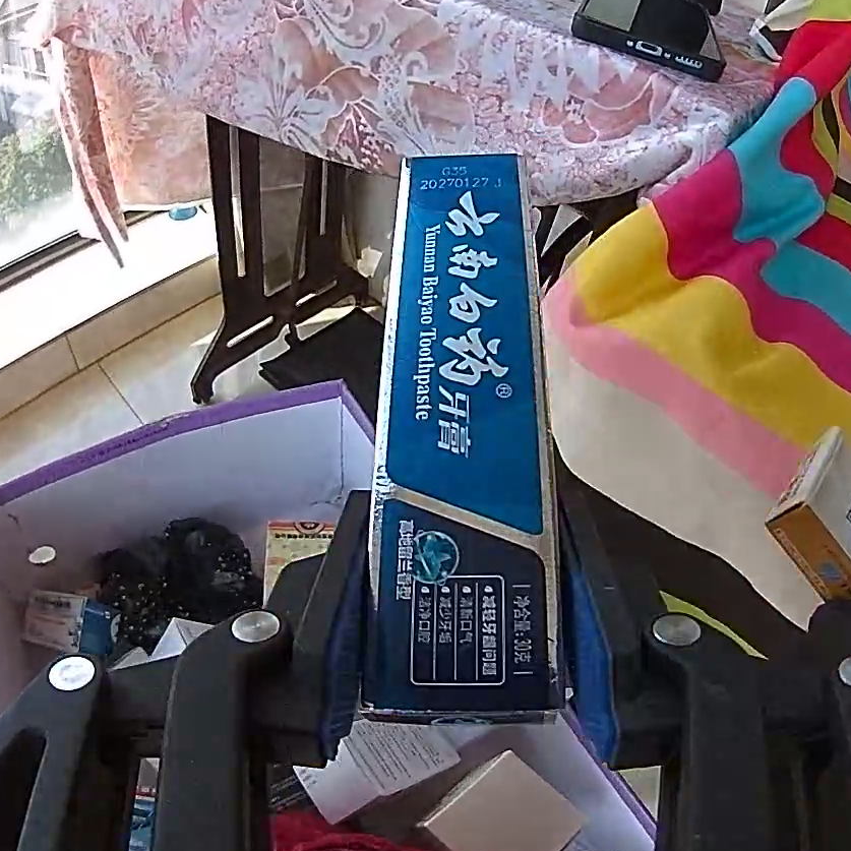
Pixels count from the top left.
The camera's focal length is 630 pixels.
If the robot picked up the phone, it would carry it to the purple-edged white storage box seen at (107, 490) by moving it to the left in the frame.
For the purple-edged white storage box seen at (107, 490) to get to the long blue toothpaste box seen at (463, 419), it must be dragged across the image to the right.
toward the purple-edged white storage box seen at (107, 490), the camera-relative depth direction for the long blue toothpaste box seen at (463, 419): farther
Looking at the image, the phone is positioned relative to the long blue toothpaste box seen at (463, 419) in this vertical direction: up.
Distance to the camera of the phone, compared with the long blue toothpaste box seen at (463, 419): farther.
